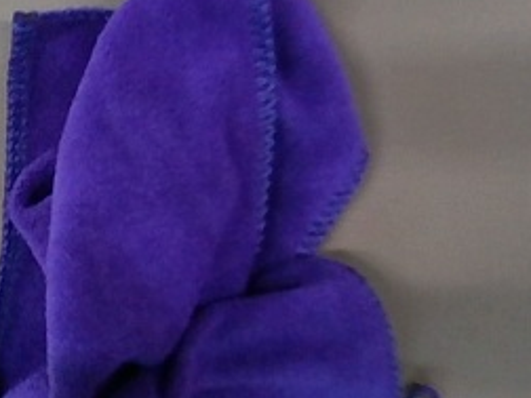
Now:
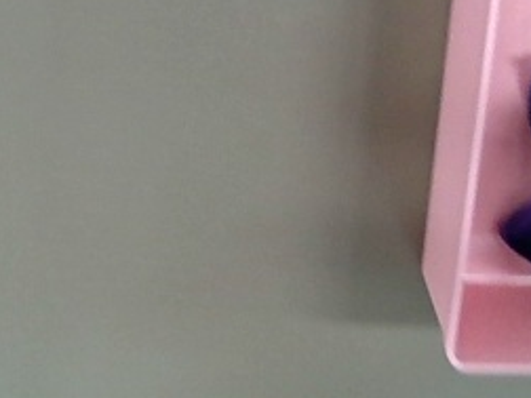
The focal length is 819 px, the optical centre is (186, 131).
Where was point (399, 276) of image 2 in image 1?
out of view
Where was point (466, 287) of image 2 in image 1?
out of view
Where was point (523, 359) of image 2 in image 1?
out of view
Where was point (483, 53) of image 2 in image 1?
out of view
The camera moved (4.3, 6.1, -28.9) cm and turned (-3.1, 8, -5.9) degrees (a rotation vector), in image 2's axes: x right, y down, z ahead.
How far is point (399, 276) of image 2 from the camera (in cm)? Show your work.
In image 1: out of view, so can't triangulate
Estimated depth ~ 58.7 cm
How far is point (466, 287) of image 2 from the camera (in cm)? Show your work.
In image 1: out of view, so can't triangulate
Estimated depth ~ 57.8 cm
